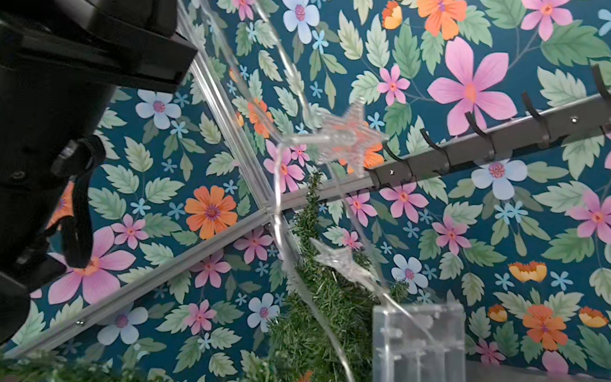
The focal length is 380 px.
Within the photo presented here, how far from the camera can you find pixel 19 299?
0.775 ft

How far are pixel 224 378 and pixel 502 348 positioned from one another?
622mm

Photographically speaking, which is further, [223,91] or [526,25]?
[223,91]

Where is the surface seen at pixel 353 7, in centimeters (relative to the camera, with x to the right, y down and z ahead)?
(8.2, -26.7, 60.4)

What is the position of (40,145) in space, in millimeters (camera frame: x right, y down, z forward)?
(-107, -17, 179)

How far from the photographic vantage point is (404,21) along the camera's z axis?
1.808 ft

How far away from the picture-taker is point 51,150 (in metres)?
0.184

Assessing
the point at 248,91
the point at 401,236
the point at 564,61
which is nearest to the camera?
the point at 564,61

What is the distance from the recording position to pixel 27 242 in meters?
0.203

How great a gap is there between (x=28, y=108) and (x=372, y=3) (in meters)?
0.516

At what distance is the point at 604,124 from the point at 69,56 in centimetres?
52.2

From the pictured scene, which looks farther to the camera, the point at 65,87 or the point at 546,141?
the point at 546,141

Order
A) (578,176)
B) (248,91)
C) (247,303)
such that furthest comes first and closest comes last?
(247,303) → (248,91) → (578,176)

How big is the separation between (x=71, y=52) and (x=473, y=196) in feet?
1.836

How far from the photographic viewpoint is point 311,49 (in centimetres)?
70.4

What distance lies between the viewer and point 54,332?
712mm

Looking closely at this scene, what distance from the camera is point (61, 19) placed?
0.528 ft

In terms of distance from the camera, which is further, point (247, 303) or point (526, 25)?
point (247, 303)

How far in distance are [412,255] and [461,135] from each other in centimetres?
26.4

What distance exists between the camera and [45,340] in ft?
2.309

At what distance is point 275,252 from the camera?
1.018 meters

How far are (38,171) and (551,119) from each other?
0.487 m

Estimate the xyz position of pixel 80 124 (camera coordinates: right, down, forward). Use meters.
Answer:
(-0.096, -0.026, 0.188)
